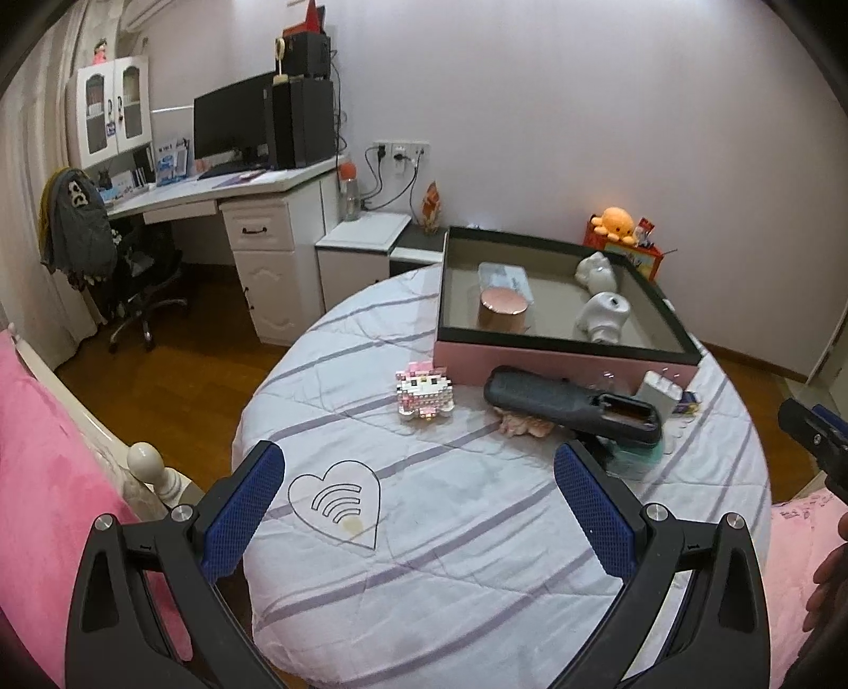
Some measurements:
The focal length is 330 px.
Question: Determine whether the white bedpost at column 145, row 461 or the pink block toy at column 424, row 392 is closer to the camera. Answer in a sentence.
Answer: Checking the white bedpost at column 145, row 461 against the pink block toy at column 424, row 392, the one with less depth is the pink block toy.

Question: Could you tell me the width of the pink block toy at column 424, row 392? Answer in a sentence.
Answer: The width across the pink block toy at column 424, row 392 works out to 0.043 m.

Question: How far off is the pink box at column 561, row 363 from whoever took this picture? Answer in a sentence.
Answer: The depth of the pink box at column 561, row 363 is 0.257 m.

